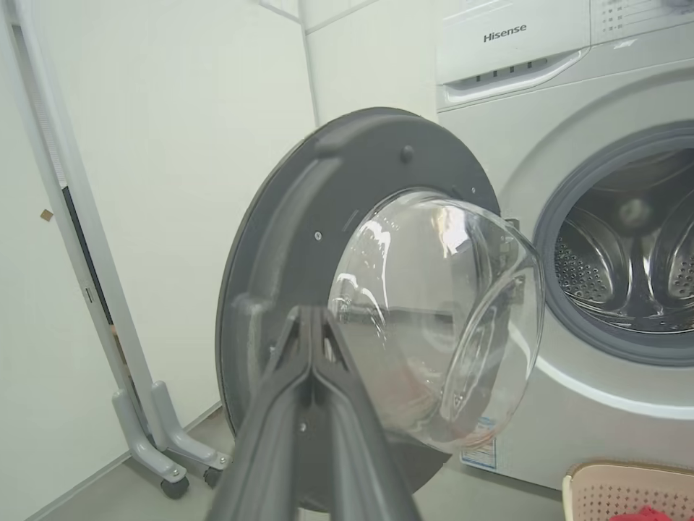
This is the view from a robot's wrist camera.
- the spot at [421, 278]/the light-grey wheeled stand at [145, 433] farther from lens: the light-grey wheeled stand at [145, 433]
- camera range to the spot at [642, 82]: 41 centimetres
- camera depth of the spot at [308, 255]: 24 centimetres
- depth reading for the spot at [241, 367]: 24 centimetres
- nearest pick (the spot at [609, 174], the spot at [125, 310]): the spot at [609, 174]
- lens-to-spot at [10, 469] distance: 53 centimetres
